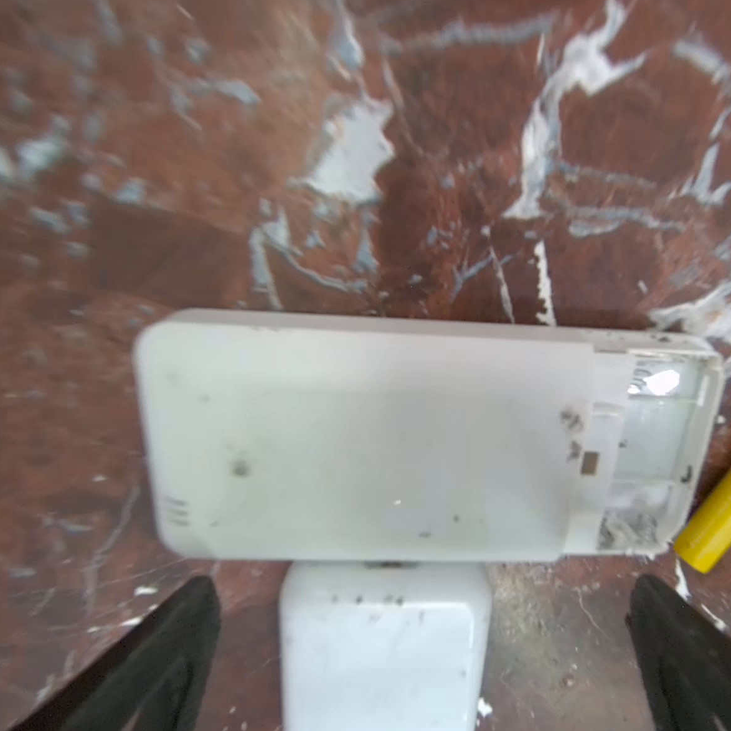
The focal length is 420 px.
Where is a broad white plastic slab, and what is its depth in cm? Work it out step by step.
Location: (340, 438)
Opposite edges: (144, 432), (706, 447)
Size in the image = sqrt((706 - 144)^2 + (447 - 432)^2) = 562 px
Actual size ≈ 12.8 cm
Depth = focal length * actual size / size in the image = 420 * 12.8 / 562 = 9.6 cm
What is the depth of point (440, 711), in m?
0.113
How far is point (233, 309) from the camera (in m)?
0.096
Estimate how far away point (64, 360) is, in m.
0.097
